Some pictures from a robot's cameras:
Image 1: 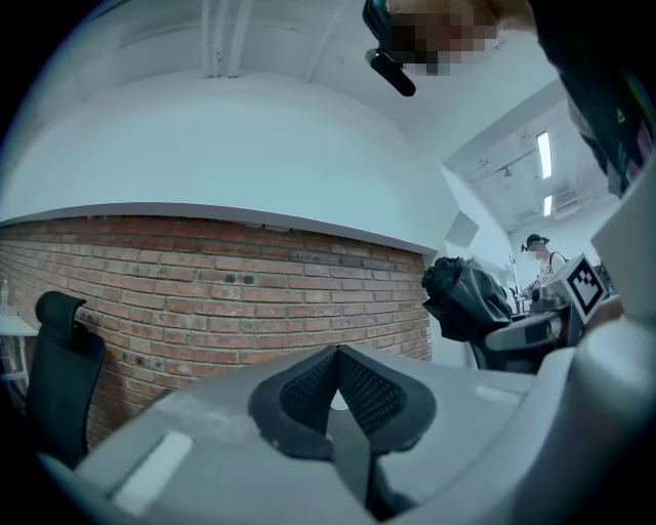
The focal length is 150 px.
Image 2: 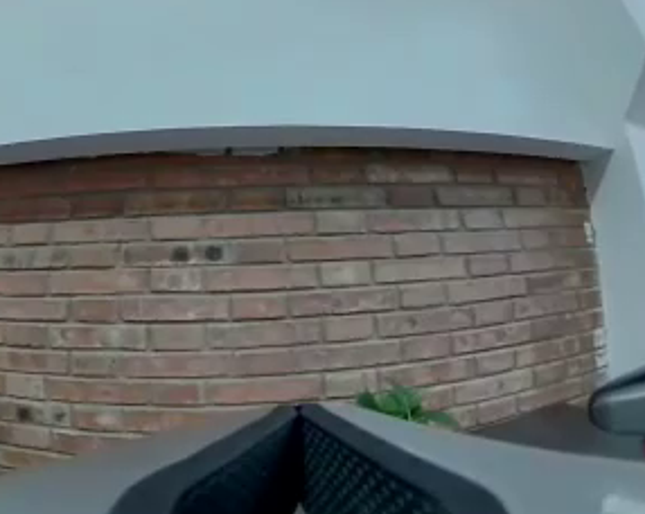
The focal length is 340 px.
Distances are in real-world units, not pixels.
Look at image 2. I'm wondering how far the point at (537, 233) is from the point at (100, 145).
Roughly 106.0 cm.
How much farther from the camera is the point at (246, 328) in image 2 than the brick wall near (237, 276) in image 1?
14.6 cm.
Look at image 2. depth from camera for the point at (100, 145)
Roughly 57.6 cm.
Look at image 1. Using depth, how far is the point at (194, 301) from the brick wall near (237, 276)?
Roughly 18.9 cm.
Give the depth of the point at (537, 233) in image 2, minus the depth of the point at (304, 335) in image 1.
26.0 cm.
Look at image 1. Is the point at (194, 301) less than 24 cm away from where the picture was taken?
Nope.
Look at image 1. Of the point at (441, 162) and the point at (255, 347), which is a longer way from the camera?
The point at (441, 162).
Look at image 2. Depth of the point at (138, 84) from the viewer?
Roughly 56.1 cm.
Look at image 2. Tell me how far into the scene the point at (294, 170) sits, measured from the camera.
Roughly 73.6 cm.
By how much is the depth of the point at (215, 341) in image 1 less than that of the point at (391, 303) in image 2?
29.5 cm.
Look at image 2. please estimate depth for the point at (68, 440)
Roughly 56.9 cm.
